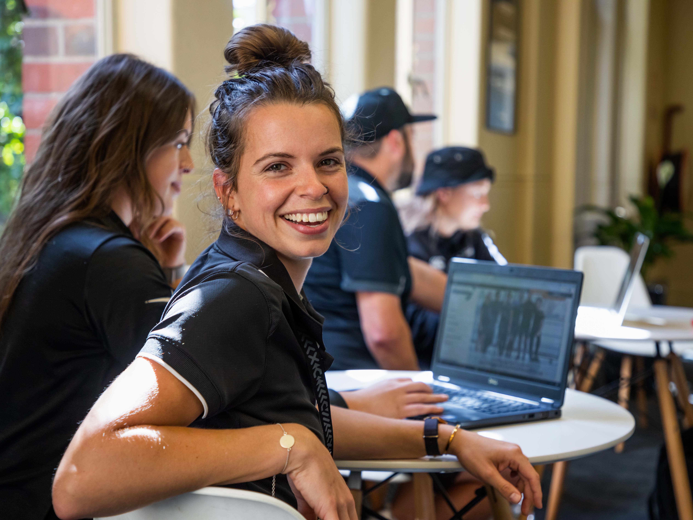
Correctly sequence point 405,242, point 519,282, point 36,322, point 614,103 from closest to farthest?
point 36,322 < point 519,282 < point 405,242 < point 614,103

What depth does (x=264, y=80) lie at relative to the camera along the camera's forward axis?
101cm

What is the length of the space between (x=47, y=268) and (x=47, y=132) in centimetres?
38

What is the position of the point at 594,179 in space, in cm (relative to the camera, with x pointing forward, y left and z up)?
(655, -235, 77)

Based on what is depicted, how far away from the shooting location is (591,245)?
596cm

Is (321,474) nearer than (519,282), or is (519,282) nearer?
(321,474)

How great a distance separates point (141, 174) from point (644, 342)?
2490mm

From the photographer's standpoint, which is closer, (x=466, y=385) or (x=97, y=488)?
(x=97, y=488)

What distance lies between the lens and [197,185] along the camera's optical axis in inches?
72.6

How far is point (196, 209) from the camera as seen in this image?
206 centimetres

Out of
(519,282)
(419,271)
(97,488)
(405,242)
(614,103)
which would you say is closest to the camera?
(97,488)

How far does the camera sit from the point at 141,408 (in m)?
0.75

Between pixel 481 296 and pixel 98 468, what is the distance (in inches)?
39.2

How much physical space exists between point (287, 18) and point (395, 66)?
69 cm

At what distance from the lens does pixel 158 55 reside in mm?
2028

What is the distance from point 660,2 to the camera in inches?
305

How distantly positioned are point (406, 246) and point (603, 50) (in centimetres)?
528

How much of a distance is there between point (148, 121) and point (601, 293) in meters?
3.00

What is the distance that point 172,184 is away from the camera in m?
1.66

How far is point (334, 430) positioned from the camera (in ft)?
3.81

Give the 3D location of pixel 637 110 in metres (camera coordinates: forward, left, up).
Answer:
(6.94, -2.92, 1.50)

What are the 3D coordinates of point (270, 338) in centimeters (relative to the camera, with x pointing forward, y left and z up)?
(89, 10, -10)
